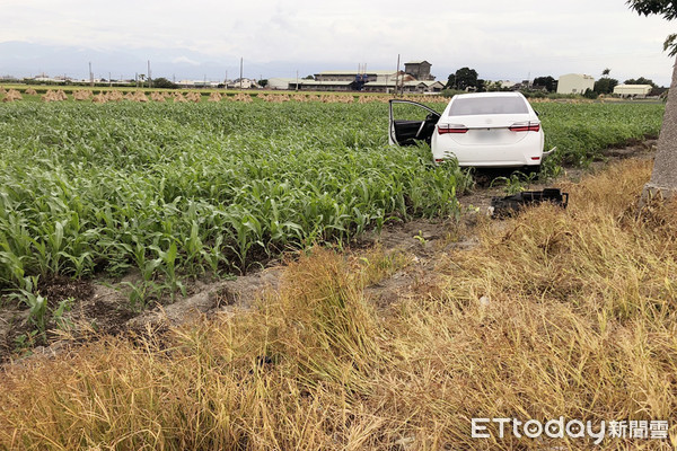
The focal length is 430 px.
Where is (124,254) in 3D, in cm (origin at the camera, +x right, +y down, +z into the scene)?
(-208, 28, 415)

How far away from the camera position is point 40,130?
1195 cm

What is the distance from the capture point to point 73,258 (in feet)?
12.1

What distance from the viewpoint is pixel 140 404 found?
184 centimetres

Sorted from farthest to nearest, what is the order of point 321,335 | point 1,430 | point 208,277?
point 208,277 → point 321,335 → point 1,430

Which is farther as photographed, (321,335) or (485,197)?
(485,197)

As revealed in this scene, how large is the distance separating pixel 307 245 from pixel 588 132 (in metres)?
11.5

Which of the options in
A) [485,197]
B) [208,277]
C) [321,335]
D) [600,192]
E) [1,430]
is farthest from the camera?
[485,197]

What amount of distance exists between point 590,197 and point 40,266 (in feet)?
20.4

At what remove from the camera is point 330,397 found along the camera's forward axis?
2133 millimetres

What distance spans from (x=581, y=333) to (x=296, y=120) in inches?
702

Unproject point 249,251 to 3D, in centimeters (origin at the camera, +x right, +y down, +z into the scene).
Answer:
(-97, 29, 466)

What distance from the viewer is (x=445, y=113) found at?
753 cm

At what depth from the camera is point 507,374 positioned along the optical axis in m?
2.12

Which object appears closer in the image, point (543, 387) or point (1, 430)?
point (1, 430)

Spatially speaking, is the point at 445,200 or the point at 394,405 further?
the point at 445,200

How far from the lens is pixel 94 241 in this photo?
14.3ft

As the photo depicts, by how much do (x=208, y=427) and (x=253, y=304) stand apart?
1589 millimetres

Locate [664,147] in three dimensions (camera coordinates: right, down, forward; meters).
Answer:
(3.49, -0.84, 4.57)

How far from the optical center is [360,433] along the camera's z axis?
74.4 inches

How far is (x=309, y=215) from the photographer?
4.96 m

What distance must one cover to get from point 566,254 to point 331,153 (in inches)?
184

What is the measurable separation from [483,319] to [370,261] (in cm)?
166
